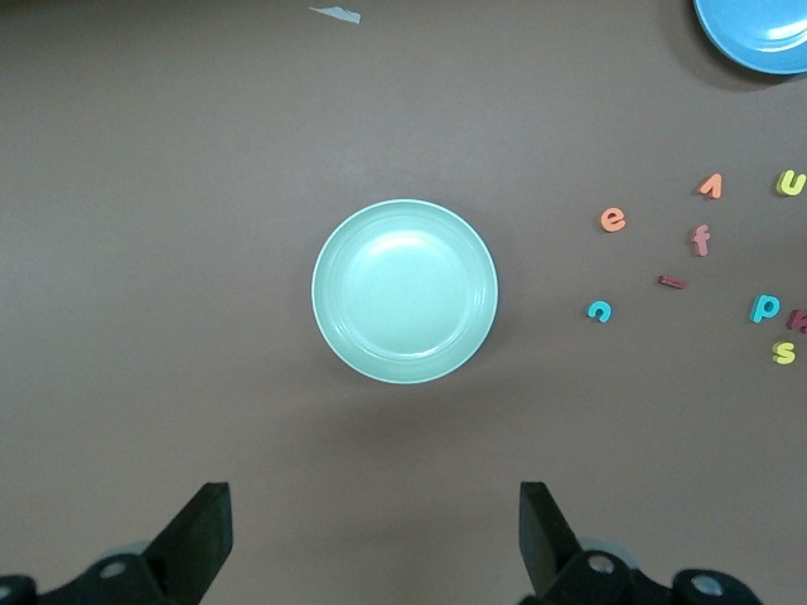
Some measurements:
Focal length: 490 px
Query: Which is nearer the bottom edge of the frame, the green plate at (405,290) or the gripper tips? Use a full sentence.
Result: The gripper tips are closer to the bottom edge than the green plate at (405,290).
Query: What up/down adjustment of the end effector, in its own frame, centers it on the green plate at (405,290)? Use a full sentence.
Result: The vertical component of the green plate's offset from the gripper axis, in the wrist image, is 48 millimetres up.
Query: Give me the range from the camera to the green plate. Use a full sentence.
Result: From the lens, the green plate is about 538 millimetres away.
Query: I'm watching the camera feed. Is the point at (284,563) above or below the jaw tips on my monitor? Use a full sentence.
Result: In the shot, the point at (284,563) is below the jaw tips.
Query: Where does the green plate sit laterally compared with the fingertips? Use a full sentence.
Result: Seen from the wrist camera, the green plate is offset from the fingertips by 7 millimetres to the right.
